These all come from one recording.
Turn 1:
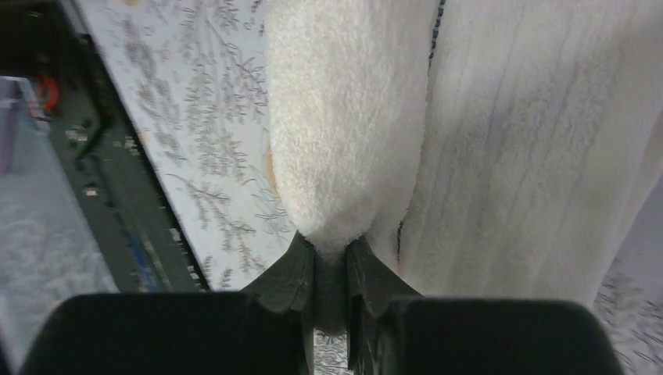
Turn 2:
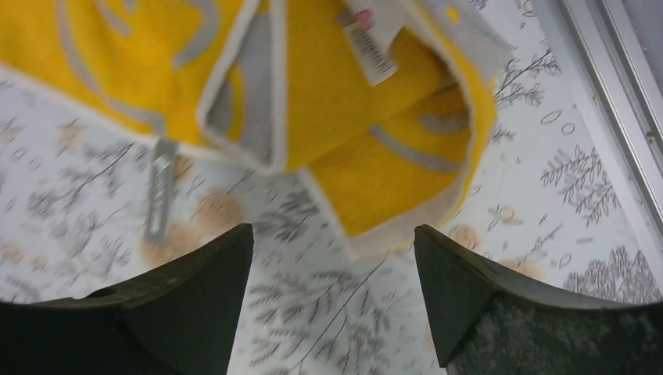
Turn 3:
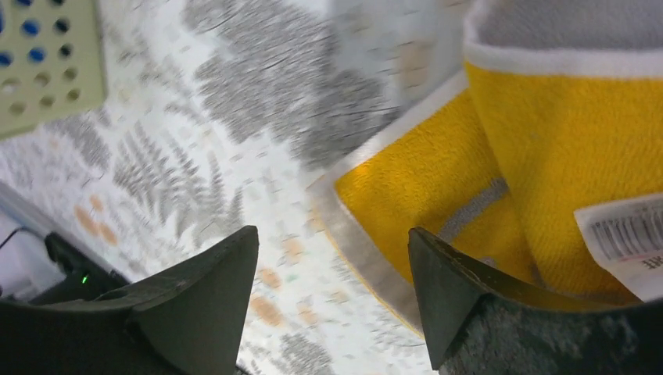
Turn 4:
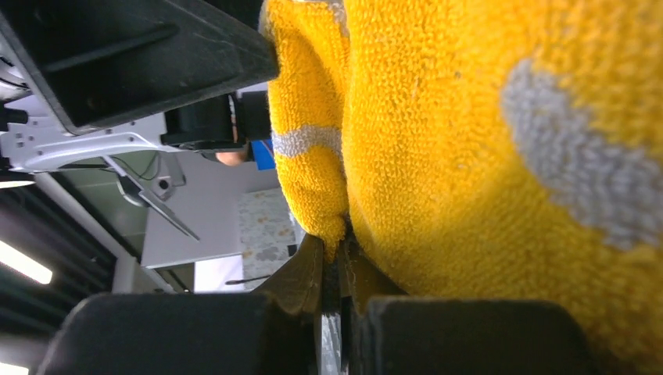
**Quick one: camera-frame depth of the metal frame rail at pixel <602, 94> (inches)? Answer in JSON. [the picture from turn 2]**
{"estimate_in": 7.0}

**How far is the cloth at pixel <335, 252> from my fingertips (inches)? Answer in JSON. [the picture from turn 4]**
{"estimate_in": 1.5}

